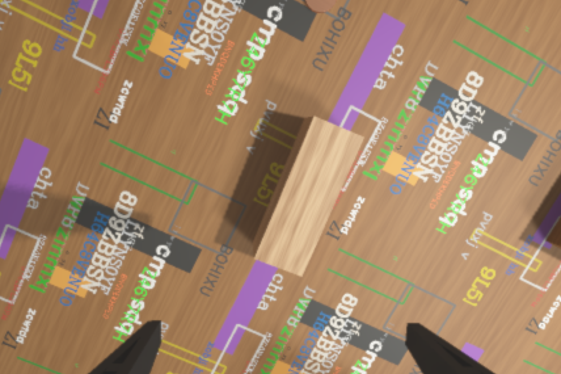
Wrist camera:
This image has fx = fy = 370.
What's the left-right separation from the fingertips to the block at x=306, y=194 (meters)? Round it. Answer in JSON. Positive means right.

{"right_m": 0.02}

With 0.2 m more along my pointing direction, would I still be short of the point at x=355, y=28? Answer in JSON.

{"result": false}

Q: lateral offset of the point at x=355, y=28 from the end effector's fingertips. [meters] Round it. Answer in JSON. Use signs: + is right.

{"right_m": 0.05}

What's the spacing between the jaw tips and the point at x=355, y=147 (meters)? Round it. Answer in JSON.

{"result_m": 0.11}

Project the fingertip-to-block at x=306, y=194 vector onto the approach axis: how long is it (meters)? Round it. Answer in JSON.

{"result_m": 0.09}

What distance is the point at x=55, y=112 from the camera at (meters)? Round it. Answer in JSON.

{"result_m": 0.21}

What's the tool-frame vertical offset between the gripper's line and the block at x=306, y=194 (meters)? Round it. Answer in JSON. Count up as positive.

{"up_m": 0.03}

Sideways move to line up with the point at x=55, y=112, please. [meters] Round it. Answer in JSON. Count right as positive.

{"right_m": -0.12}

